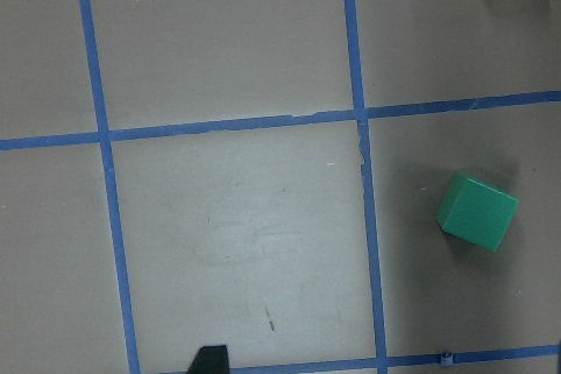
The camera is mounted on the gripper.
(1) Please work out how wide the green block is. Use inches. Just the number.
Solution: 2.3
